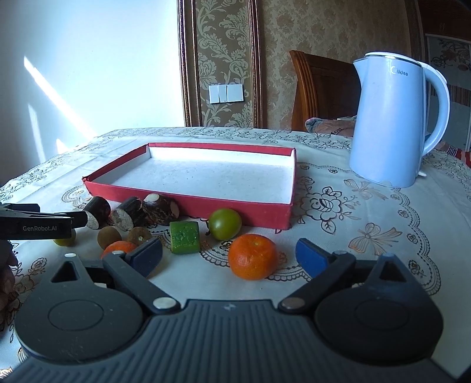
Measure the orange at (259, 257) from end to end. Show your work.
Real size ≈ 4.2 cm
Edge pixels: (227, 257), (277, 257)
Apparent size = 277 − 227 = 50 px
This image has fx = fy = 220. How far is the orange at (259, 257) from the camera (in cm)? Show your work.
Depth = focal length × real size / apparent size = 220 × 4.2 / 50 = 18.5 cm
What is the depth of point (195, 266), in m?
0.20
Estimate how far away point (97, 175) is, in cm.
34.2
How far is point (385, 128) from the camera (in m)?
0.29
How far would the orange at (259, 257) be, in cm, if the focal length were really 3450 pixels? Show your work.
Depth = focal length × real size / apparent size = 3450 × 4.2 / 50 = 289.8 cm
